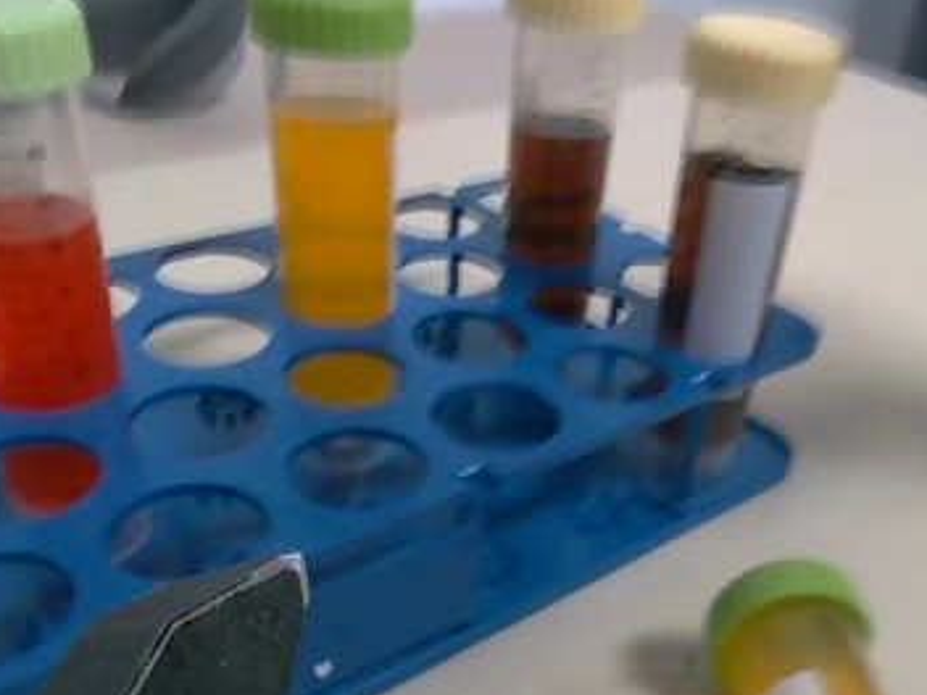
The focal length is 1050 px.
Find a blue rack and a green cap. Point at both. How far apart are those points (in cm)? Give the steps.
Blue rack: at (443, 509), depth ~ 21.8 cm
Green cap: at (325, 9), depth ~ 22.6 cm
Offset in the image plane ~ 11.3 cm
Depth offset = 22.6 - 21.8 = 0.8 cm
Total distance = sqrt(offset in the image plane**2 + depth offset**2) = sqrt(11.3**2 + 0.8**2) = 11.3 cm
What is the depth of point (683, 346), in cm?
28.5
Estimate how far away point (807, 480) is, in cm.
31.4
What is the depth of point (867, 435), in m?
0.34
